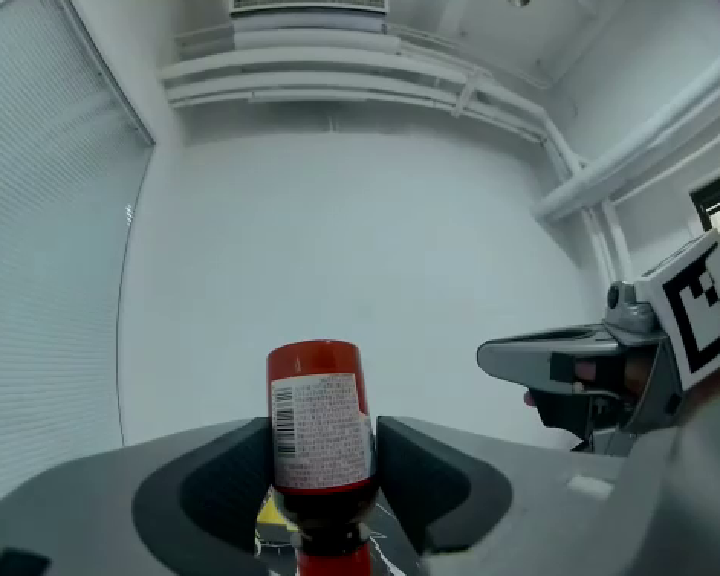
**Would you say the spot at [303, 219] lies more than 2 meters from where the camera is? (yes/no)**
no

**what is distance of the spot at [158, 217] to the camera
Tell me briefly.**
Maybe 1.006 meters.

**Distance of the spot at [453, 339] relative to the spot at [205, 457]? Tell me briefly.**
roughly 1.349 meters

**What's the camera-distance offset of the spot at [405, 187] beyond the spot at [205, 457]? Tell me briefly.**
By about 1.416 meters.

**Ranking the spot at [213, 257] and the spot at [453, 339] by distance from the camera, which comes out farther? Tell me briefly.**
The spot at [453, 339] is further away.

